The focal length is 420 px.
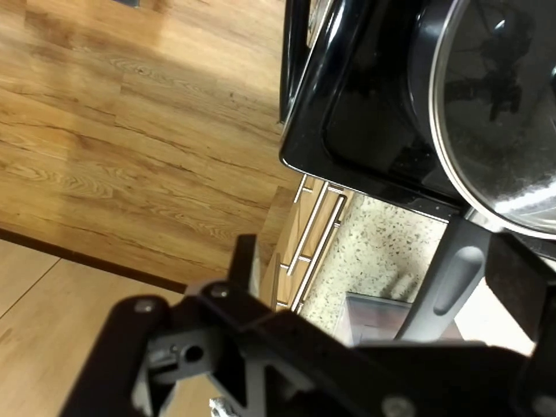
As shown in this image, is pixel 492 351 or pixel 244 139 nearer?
pixel 492 351

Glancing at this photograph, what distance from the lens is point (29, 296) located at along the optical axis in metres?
1.187

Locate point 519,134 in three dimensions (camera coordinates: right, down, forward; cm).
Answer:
(14.4, -4.4, 24.7)

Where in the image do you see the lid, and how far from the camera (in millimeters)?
[531,127], 245 millimeters

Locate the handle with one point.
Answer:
[447,284]

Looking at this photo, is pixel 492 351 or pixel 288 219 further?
pixel 288 219

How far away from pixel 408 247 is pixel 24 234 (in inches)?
55.59

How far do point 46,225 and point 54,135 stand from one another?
1.045 feet

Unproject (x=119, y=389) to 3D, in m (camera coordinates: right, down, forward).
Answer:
(-0.030, 0.034, 0.082)

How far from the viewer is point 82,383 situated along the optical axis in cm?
8.4

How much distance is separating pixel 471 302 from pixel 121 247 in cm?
124.1

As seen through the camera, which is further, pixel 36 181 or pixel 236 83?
pixel 36 181

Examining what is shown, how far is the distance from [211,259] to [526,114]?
1.278 meters

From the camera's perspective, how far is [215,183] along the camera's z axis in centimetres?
133.1

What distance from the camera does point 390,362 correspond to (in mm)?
89

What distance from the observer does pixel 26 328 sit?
3.586 ft

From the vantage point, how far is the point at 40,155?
1.331 meters

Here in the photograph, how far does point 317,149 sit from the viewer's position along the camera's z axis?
33.2 cm

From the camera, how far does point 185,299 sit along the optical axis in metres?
0.120
